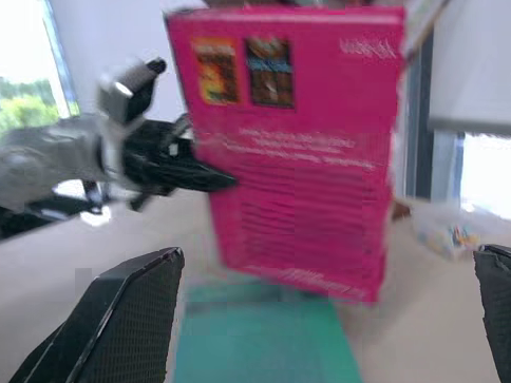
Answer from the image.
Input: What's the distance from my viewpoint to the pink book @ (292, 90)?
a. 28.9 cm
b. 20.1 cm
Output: a
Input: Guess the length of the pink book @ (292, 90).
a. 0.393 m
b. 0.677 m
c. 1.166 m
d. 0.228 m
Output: d
